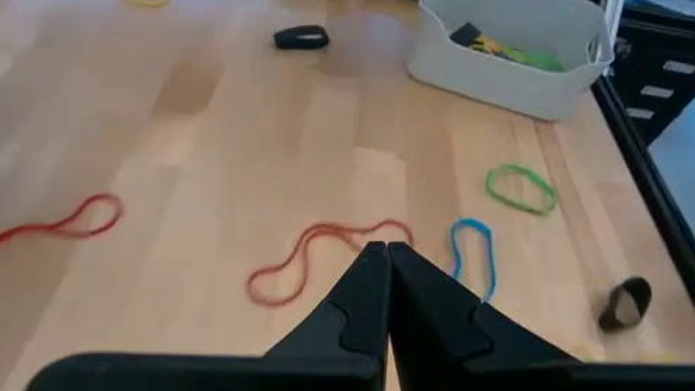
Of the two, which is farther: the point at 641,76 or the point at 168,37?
the point at 641,76

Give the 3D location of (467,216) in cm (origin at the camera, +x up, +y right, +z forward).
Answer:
(-1.7, 10.0, 38.7)

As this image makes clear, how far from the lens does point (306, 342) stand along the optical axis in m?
0.061

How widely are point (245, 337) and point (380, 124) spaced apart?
0.241 m

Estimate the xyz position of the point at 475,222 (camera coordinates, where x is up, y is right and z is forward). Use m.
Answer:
(-0.022, 0.107, 0.384)

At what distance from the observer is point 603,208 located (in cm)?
42.3

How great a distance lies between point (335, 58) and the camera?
50.0 cm

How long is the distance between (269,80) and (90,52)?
0.180 metres

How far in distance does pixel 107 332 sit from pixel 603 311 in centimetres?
35.0

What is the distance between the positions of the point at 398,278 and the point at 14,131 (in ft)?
1.308

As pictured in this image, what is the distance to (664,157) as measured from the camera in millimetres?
1861

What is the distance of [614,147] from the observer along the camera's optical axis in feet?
1.587

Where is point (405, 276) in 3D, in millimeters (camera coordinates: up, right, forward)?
(-15, 11, 86)

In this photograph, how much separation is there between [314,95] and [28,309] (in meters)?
0.297

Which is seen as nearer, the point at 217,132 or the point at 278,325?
the point at 278,325

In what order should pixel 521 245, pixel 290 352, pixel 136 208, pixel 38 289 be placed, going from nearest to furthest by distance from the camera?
pixel 290 352, pixel 38 289, pixel 136 208, pixel 521 245

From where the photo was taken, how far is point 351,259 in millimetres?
340

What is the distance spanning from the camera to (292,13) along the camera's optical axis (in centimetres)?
54.5

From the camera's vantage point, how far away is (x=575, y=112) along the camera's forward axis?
512mm

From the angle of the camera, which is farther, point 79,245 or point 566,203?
point 566,203

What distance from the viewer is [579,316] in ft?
1.130

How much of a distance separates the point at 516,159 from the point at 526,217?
0.237ft

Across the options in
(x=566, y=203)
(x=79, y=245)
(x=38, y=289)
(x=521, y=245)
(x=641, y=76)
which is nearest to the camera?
(x=38, y=289)
